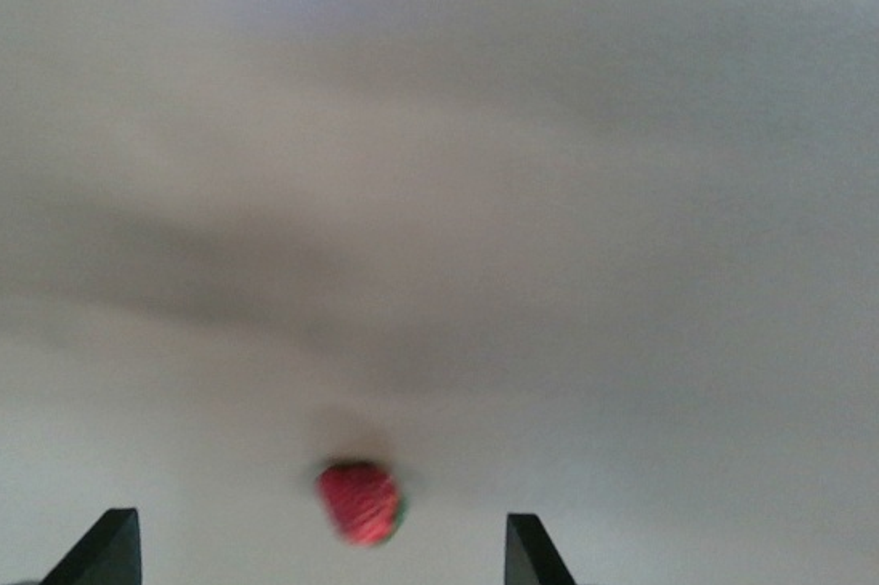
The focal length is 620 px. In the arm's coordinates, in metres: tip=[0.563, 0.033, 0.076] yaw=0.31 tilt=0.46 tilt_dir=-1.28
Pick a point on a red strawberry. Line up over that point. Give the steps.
Red strawberry: pixel (360, 494)
Going straight down, the gripper lands at: (339, 339)
Error right in the image ≈ 0.007 m
Error up in the image ≈ -0.067 m
Image right, in the arm's axes = (cos(yaw), sin(yaw)) = (cos(0.31), sin(0.31)) = (0.952, 0.305)
Image up, in the arm's axes = (-sin(yaw), cos(yaw)) = (-0.305, 0.952)
Move = error right × image right + error up × image up = 0.007 × (0.952, 0.305) + (-0.067) × (-0.305, 0.952) = (0.027, -0.062) m
Goal = tip + move = (0.563, 0.033) + (0.027, -0.062) = (0.590, -0.029) m
Length of the move = √(0.027² + (-0.062)²) = 0.068 m
Lined up before moving (within 0.02 m)? 0.068 ≥ 0.02, so no
